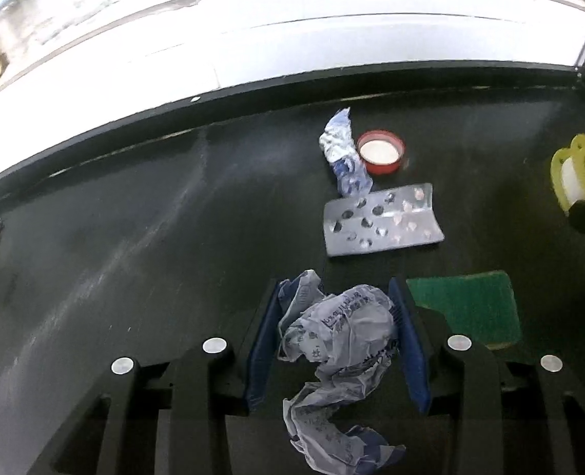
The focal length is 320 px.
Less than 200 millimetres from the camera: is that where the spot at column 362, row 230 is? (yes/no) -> no
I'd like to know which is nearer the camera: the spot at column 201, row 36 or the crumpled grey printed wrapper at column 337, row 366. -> crumpled grey printed wrapper at column 337, row 366
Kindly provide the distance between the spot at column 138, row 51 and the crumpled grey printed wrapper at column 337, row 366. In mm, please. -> 366
